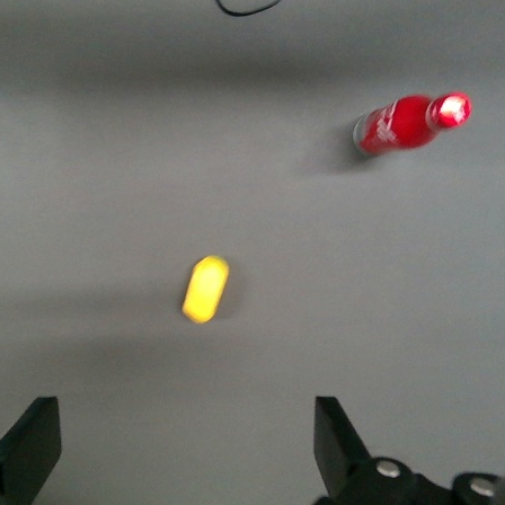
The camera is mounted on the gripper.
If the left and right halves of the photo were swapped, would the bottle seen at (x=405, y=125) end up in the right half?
no
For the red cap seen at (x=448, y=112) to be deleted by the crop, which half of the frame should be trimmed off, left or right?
right
